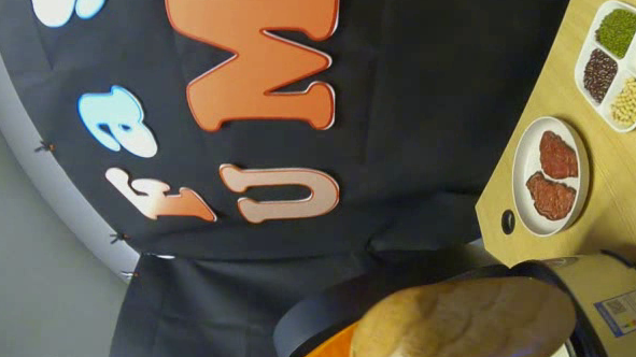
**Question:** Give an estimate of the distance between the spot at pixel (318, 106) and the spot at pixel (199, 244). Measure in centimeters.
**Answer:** about 83.4 cm

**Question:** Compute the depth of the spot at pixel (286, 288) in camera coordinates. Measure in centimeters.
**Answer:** about 113.9 cm

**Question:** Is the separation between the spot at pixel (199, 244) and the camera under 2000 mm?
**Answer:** yep

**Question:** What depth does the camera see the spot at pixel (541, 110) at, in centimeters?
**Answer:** about 55.8 cm

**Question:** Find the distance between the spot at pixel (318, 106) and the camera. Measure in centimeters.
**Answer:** about 68.6 cm

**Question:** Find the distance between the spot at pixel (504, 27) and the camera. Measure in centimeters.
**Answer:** about 48.6 cm

